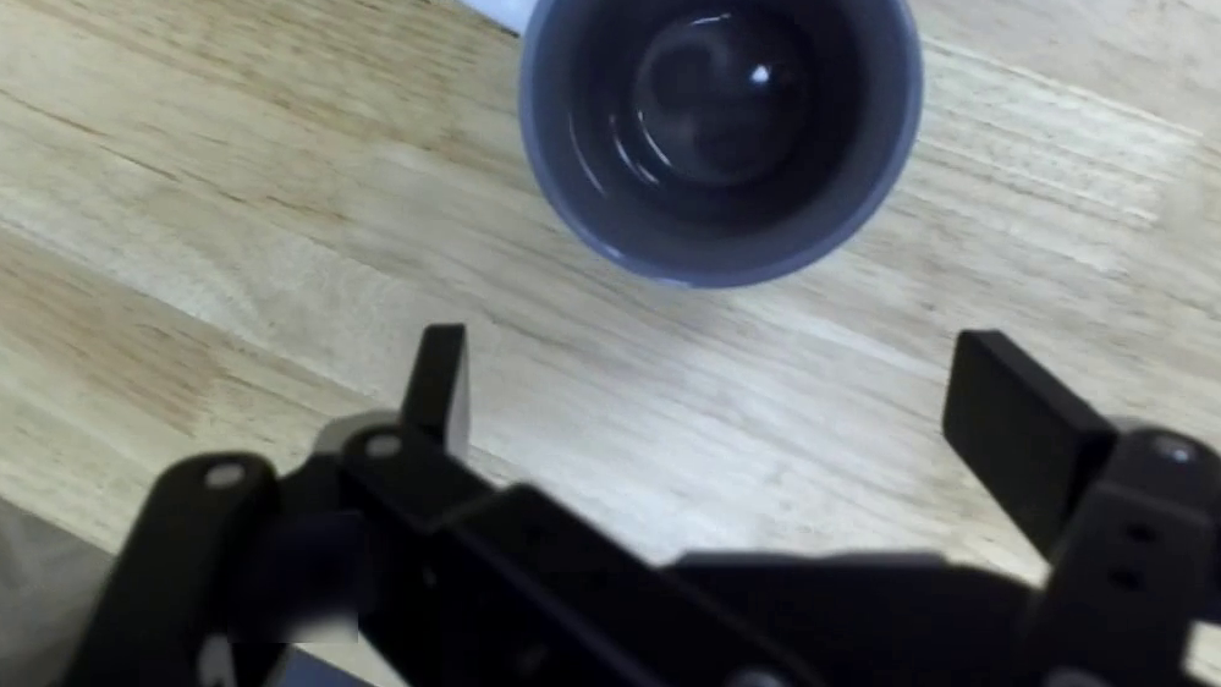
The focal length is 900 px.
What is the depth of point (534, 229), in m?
0.335
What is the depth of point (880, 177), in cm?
18.4
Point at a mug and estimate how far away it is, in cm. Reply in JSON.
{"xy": [716, 25], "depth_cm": 28.6}
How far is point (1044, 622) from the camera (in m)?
0.077
